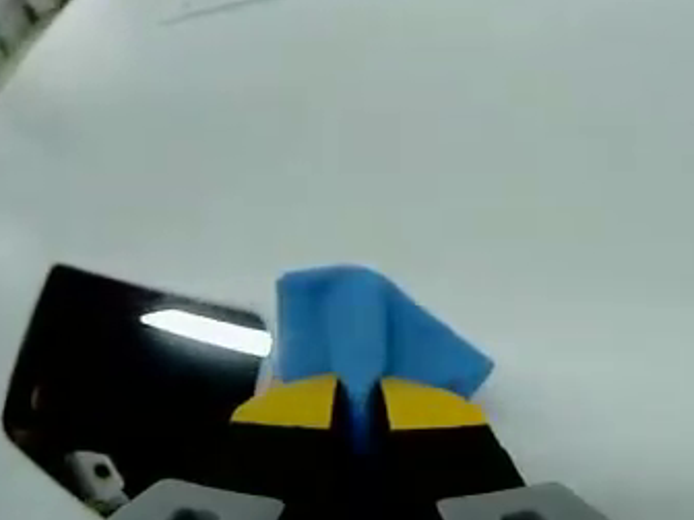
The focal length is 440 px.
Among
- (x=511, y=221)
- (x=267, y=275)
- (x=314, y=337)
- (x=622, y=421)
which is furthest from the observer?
(x=267, y=275)

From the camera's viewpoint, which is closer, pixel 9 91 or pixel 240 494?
pixel 240 494

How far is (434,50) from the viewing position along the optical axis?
29.0cm

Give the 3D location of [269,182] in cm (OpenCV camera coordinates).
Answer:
(-5.1, -5.0, 28.2)

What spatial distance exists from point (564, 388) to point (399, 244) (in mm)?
116

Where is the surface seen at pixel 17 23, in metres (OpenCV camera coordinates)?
(-3.562, -2.326, 3.142)

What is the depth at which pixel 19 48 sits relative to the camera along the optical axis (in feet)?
10.10

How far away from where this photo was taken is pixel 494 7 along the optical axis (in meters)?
0.29

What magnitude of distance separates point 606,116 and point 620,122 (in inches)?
0.41

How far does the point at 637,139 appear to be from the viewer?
21.3cm

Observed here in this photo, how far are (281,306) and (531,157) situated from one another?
17.4 cm

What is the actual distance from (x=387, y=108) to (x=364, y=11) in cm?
12.8

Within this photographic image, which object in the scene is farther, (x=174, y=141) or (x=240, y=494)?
(x=174, y=141)

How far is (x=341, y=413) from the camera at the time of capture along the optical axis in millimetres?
105

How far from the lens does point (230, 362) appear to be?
9.02 inches

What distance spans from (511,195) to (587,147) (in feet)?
0.19

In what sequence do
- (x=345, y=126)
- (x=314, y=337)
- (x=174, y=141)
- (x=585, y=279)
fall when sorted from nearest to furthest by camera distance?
(x=314, y=337) < (x=585, y=279) < (x=345, y=126) < (x=174, y=141)

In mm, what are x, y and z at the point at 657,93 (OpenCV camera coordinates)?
(207, -99, 219)

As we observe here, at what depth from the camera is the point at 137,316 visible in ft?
0.86

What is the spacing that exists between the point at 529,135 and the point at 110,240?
0.31 meters

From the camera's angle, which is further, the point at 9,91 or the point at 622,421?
the point at 9,91

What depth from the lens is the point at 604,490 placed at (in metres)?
0.15

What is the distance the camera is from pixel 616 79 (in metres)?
0.23
